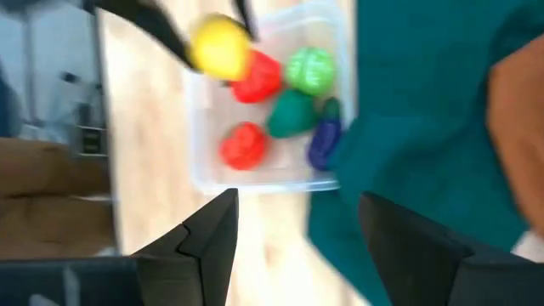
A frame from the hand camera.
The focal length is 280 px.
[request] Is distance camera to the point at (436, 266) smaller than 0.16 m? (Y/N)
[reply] Y
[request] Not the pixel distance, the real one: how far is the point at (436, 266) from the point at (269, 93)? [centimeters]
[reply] 25.2 cm
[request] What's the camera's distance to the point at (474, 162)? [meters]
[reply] 0.248 m
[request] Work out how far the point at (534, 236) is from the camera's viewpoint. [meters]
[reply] 0.234 m
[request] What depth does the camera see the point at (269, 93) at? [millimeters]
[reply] 297 mm
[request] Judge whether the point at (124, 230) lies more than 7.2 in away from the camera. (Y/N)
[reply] Y
